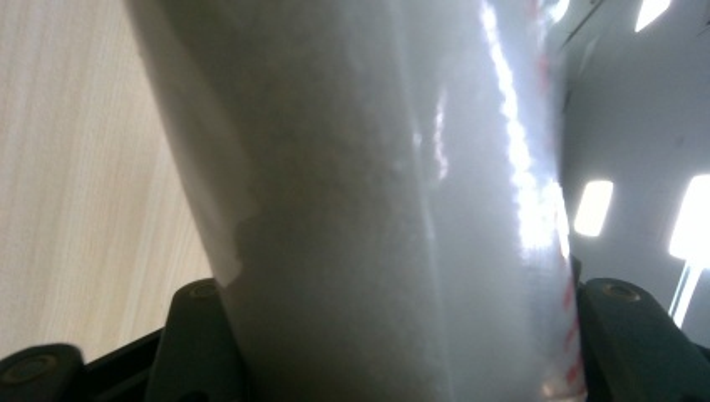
Q1. What is the distance between the camera and the bag at (360,208)? Spell it out.
A1. five centimetres

Q2. What is the distance between the camera and the spot at (99,369)? Spell it out.
A2. seven centimetres

Q3. What is the distance between the camera and the spot at (106,97)? Spell it out.
A3. nineteen centimetres

Q4. What is the distance between the camera and the spot at (524,295)? Spell it out.
A4. six centimetres

Q5. What is the distance between the camera and the spot at (46,141)? Spell it out.
A5. sixteen centimetres

